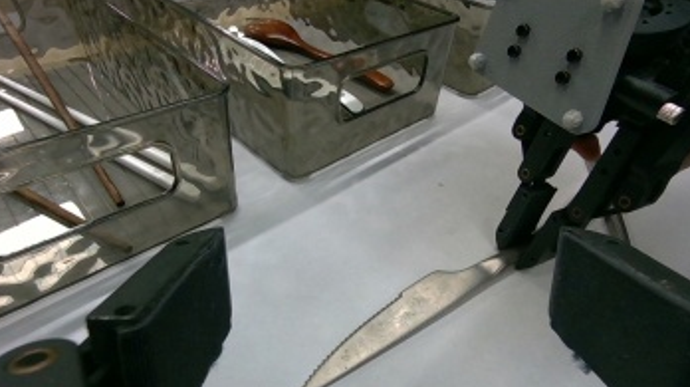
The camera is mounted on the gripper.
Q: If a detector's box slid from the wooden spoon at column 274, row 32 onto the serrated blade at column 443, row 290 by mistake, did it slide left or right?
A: right
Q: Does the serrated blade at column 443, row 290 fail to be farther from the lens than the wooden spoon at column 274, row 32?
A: yes
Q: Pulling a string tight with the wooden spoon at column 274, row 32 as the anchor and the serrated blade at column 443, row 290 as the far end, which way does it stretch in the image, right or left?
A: right
